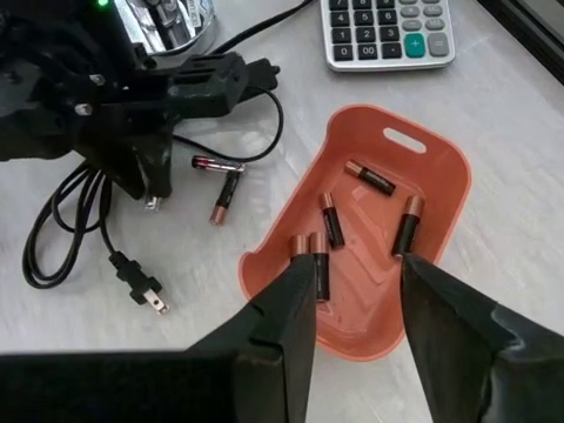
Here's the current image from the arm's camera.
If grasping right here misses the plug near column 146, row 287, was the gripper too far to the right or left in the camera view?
right

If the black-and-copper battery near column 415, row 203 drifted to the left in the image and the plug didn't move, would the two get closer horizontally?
yes

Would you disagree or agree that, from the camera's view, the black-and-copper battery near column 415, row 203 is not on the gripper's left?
agree

